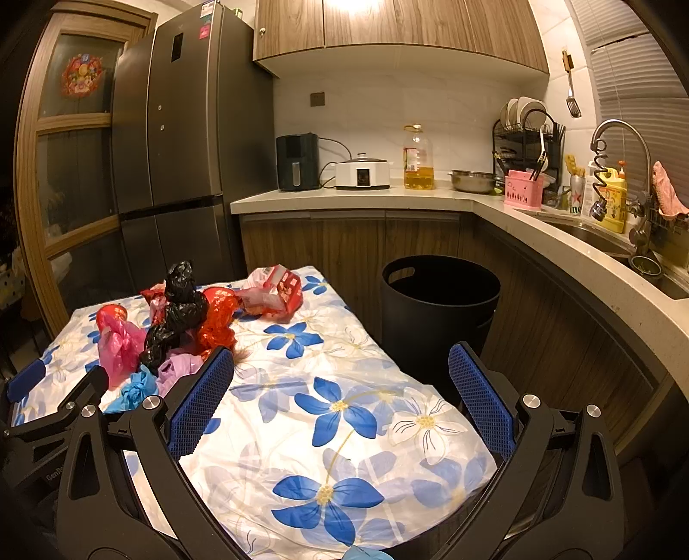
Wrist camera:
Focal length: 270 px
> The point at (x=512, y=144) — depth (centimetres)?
116.6
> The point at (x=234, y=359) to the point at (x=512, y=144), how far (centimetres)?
168.3
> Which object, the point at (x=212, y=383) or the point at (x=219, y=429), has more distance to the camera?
point at (x=219, y=429)
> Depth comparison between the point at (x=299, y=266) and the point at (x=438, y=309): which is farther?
point at (x=299, y=266)
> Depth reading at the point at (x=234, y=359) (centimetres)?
35.2
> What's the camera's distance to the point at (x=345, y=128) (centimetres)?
133.3
